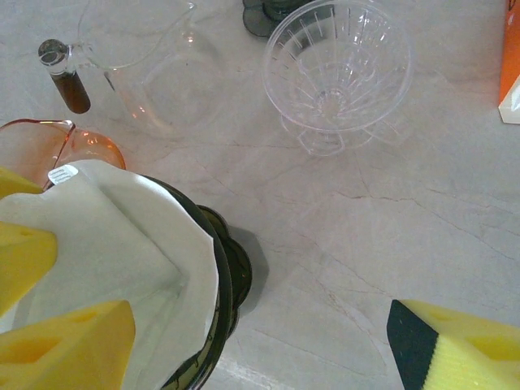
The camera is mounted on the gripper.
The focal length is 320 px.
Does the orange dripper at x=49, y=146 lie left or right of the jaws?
left
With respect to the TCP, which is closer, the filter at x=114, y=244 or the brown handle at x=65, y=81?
the filter
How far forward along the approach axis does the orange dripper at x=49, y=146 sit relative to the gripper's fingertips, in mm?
~278 mm
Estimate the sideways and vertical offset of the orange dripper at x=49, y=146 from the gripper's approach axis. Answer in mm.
left 237 mm and down 36 mm
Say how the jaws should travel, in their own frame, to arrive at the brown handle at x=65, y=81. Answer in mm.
left 166 mm, up 41 mm and forward 218 mm
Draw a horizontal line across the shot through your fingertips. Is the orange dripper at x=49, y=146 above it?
yes
